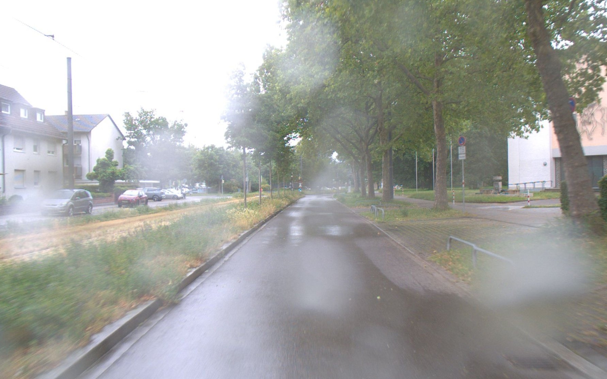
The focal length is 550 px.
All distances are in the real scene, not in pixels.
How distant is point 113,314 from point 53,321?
29.3 inches

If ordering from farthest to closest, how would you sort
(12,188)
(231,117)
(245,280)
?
(12,188) → (231,117) → (245,280)

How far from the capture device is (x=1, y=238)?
60.3 feet

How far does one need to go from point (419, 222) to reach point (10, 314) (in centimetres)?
1722

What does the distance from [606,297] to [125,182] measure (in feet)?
225

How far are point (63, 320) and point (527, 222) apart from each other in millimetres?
17243

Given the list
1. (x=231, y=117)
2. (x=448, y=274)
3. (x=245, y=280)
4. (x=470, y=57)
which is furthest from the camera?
(x=231, y=117)

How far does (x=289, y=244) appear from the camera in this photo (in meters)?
14.4

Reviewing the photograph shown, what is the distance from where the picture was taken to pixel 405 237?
15.7m

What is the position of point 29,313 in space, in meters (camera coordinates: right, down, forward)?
(-2.39, 1.03, 4.87)

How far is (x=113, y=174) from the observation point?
5823cm

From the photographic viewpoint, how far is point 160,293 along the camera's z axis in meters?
7.08

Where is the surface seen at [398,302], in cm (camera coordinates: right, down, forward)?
(128, 145, 746)

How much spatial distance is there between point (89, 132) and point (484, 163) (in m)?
53.5

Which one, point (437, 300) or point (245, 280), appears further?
point (245, 280)

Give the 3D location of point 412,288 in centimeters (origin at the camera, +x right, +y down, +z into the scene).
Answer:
(166, 145, 843)

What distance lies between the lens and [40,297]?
209 inches

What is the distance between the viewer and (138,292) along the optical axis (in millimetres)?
6845

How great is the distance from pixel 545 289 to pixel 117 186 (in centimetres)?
5826

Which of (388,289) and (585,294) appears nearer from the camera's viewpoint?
(585,294)

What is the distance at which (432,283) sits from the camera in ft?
29.2

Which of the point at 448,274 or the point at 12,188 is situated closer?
the point at 448,274

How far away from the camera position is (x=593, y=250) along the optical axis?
10.5 meters
